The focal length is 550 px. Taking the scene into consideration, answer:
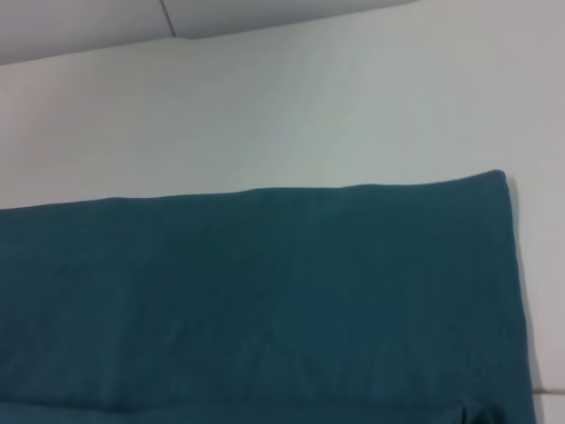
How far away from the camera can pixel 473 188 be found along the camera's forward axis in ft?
1.400

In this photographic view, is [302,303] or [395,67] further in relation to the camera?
[395,67]

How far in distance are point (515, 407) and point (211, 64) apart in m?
0.582

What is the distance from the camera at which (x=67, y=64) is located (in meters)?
0.863

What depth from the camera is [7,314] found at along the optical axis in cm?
44.7

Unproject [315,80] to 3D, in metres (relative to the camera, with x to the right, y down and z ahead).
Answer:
(0.038, -0.152, 0.635)

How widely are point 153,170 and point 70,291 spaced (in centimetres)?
16.4

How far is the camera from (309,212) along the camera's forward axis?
1.490 feet

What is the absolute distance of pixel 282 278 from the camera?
405 millimetres

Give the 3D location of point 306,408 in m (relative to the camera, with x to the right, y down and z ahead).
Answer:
(0.014, 0.113, 0.318)

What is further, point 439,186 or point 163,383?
point 439,186

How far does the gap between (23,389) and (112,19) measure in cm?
63.4

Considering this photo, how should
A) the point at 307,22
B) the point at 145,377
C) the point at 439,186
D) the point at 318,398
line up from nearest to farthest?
the point at 318,398 < the point at 145,377 < the point at 439,186 < the point at 307,22

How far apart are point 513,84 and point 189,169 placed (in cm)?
32.4

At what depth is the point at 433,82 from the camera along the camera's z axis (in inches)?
22.33

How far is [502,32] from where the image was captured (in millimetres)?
614

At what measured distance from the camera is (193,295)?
1.354ft

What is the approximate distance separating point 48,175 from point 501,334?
0.490 m

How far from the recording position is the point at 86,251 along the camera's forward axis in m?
0.485

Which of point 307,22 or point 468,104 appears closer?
point 468,104

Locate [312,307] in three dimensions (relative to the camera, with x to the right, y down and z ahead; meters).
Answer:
(0.021, 0.065, 0.377)

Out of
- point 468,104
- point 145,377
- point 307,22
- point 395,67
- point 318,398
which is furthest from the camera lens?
point 307,22

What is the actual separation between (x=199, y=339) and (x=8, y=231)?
0.272m
